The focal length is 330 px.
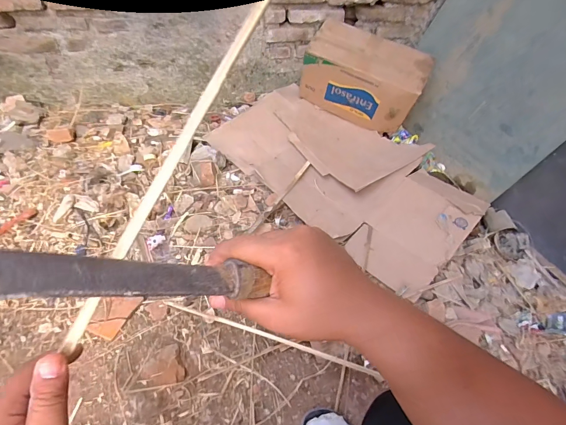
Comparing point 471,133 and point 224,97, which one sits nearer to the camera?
point 471,133

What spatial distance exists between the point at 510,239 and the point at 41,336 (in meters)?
1.249

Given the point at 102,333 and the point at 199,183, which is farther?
the point at 199,183

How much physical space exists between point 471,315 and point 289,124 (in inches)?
33.44

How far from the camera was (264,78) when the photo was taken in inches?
55.87

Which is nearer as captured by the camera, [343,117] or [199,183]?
[199,183]

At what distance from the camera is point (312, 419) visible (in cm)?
66.9

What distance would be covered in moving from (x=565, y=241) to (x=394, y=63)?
724mm

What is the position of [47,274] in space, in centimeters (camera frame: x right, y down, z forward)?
(-13.6, 3.6, 19.4)

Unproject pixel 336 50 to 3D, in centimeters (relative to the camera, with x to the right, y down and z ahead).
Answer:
(18.4, -55.8, 115.3)

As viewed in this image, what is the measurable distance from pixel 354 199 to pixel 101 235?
75.3 cm

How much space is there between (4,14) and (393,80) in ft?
4.447

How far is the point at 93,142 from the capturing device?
118.9cm

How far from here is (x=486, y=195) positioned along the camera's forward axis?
108.2 centimetres

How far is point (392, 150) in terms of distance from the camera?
116.2 centimetres

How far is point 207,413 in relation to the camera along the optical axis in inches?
27.27

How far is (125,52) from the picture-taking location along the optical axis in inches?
49.53

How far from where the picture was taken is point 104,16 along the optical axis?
117.5 centimetres

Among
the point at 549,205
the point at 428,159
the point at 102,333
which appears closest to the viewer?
the point at 102,333

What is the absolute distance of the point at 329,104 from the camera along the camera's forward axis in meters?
1.276

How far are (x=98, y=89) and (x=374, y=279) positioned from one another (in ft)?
4.151

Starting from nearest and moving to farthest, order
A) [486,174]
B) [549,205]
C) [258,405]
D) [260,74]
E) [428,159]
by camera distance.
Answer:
[258,405]
[549,205]
[486,174]
[428,159]
[260,74]

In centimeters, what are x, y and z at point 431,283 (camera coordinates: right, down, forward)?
(40.4, 19.3, 91.0)
